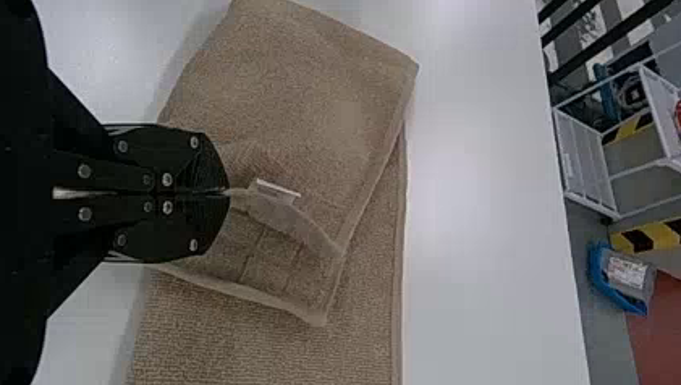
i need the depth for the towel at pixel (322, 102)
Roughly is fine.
29cm.

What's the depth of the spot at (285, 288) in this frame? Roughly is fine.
22cm.

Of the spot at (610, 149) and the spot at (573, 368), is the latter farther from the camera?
No.

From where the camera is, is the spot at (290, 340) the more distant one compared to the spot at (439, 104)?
No.

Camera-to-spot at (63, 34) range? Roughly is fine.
24cm.

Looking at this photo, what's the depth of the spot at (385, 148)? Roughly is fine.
30cm.

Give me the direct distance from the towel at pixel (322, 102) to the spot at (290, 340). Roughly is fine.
18cm.

